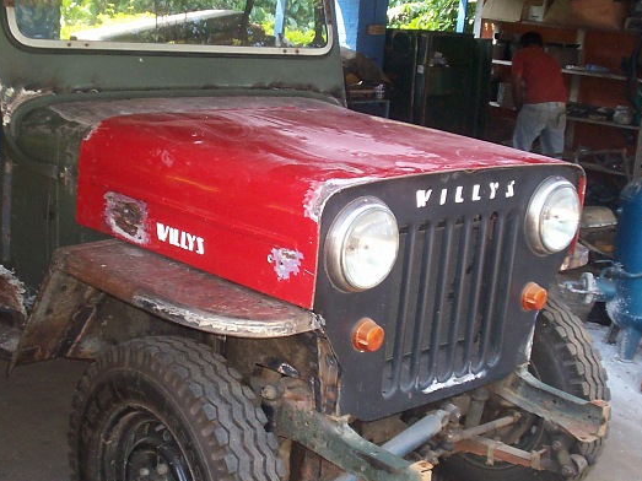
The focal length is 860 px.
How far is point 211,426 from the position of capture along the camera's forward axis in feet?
7.53

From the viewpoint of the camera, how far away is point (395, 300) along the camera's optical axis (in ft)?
8.13

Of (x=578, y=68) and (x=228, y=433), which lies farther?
(x=578, y=68)

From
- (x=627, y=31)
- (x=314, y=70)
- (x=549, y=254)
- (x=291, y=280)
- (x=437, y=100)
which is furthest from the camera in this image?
(x=437, y=100)

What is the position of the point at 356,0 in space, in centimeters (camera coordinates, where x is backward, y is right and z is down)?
(-1012, 42, -285)

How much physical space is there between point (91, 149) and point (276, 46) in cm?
123

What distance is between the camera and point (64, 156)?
9.77ft

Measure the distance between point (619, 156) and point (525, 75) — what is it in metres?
1.49

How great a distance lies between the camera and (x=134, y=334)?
2974 millimetres

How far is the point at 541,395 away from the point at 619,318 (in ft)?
7.82

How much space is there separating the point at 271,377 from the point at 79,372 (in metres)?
2.03

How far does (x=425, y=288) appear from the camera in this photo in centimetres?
254

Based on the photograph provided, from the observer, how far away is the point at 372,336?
2.36 m

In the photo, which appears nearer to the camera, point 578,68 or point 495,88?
point 578,68

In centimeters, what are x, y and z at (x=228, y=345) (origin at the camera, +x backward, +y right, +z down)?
(-273, -29, 33)

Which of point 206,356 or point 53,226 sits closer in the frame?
point 206,356

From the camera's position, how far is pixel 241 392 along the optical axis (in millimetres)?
2387

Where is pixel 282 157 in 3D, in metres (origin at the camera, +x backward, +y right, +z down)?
(-2.52, -0.11, -0.24)

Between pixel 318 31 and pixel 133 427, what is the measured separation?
2.10 m

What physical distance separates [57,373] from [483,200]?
8.42 ft

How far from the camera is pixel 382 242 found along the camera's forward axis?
2.31 metres

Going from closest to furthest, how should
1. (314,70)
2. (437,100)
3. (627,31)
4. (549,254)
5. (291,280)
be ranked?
(291,280), (549,254), (314,70), (627,31), (437,100)

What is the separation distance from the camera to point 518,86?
8.45 metres
